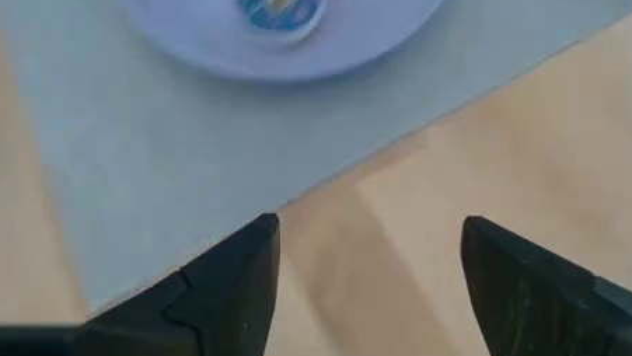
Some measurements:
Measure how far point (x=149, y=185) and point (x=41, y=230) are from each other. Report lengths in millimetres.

55 millimetres

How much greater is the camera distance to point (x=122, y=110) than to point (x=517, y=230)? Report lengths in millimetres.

41 millimetres

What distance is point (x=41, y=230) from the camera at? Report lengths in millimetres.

227 millimetres

